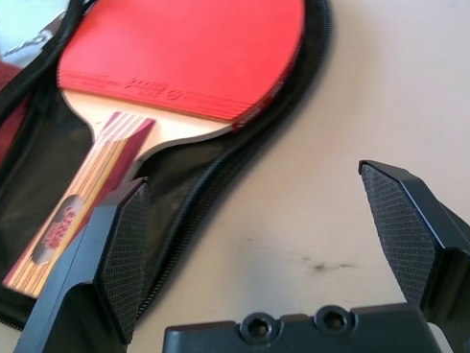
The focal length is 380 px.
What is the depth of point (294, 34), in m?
0.208
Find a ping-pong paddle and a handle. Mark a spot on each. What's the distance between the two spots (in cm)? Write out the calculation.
Ping-pong paddle: at (187, 46), depth ≈ 22.2 cm
Handle: at (121, 139), depth ≈ 19.4 cm
Gap across the image ≈ 6.4 cm
Depth gap = 22.2 - 19.4 = 2.8 cm
Distance = √(gap across the image² + depth gap²) = √(6.4² + 2.8²) = 7.0 cm
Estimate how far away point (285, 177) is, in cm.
19.2
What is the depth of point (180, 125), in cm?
20.1
